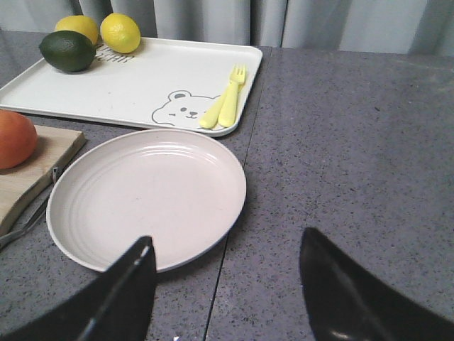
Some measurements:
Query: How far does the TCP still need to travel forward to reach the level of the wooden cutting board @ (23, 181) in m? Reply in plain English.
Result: Along the tool axis, the wooden cutting board sits beyond the tool tip by 0.254 metres.
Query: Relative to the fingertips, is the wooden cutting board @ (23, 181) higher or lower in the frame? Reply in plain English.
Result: The wooden cutting board @ (23, 181) is higher in the frame.
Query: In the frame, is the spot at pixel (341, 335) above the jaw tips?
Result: No.
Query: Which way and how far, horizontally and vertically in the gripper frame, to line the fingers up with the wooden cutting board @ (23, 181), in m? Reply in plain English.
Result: The sideways and vertical offset from the gripper's axis to the wooden cutting board @ (23, 181) is 0.221 metres left and 0.082 metres down.
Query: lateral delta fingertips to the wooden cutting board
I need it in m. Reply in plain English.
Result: The left-right offset of the wooden cutting board with respect to the end effector is 0.221 metres left.
